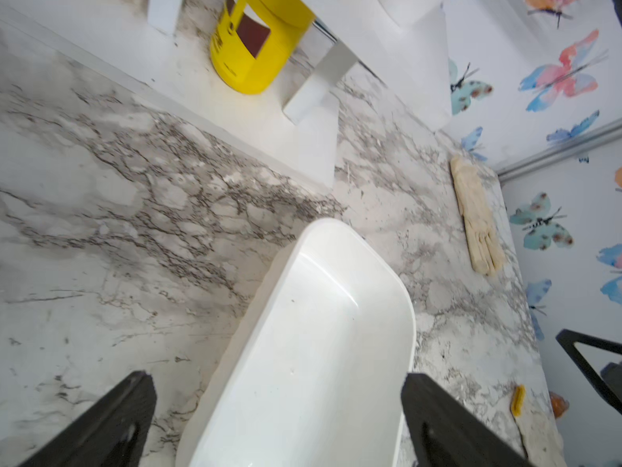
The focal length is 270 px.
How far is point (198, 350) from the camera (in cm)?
21.9
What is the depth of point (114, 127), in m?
0.227
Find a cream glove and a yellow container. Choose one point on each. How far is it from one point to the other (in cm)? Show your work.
Cream glove: pixel (485, 252), depth ≈ 52.7 cm
Yellow container: pixel (264, 23), depth ≈ 21.9 cm
Offset across the image ≈ 46.7 cm
Depth offset = 52.7 - 21.9 = 30.8 cm
Distance = √(offset across the image² + depth offset²) = √(46.7² + 30.8²) = 55.9 cm
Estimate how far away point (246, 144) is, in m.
0.281
